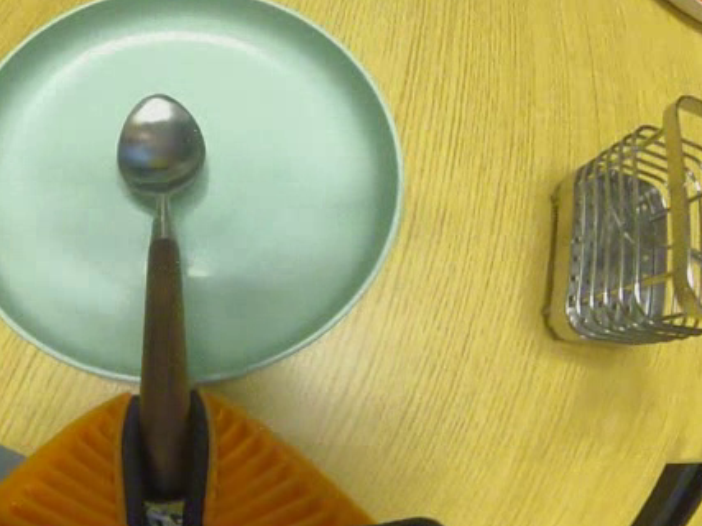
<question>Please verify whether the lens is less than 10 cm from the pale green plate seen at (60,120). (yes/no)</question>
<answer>no</answer>
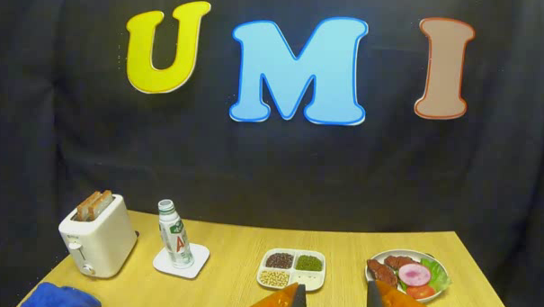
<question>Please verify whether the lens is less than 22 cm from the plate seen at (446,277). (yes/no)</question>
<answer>no</answer>
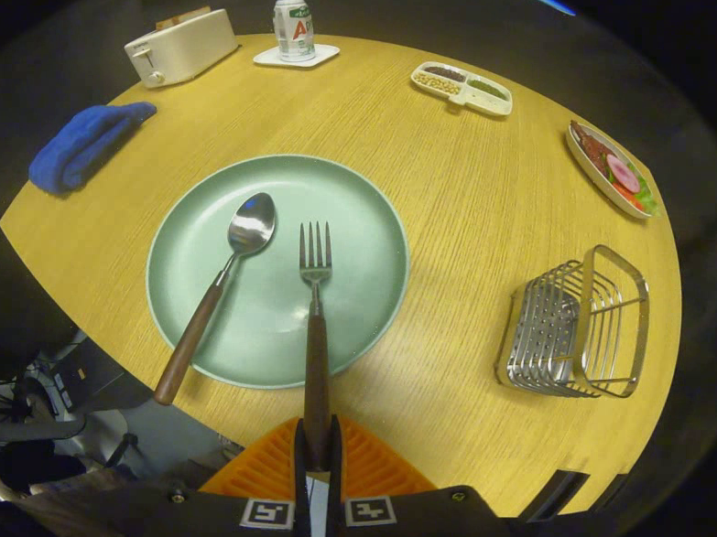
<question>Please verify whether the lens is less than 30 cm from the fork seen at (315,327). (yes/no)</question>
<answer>yes</answer>
